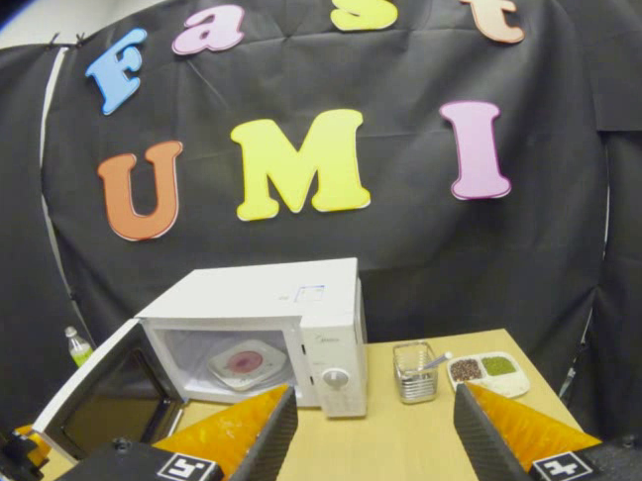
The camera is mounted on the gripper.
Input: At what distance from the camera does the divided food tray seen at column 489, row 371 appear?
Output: Measured from the camera, the divided food tray seen at column 489, row 371 is 21.1 in away.
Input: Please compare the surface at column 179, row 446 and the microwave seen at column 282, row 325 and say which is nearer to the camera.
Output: For the surface at column 179, row 446 versus the microwave seen at column 282, row 325, closer to the camera is the surface at column 179, row 446.
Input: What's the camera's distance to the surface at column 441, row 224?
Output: From the viewpoint of this photo, the surface at column 441, row 224 is 31.8 in away.
